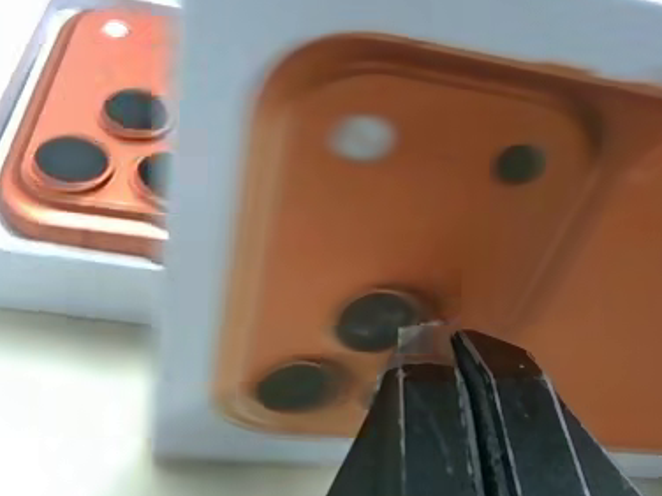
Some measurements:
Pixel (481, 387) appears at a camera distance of 0.07 m.
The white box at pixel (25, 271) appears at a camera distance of 0.14 m.
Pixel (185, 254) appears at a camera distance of 0.09 m.
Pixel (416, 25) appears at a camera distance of 0.07 m.
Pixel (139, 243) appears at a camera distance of 0.14 m.
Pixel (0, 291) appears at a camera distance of 0.15 m.
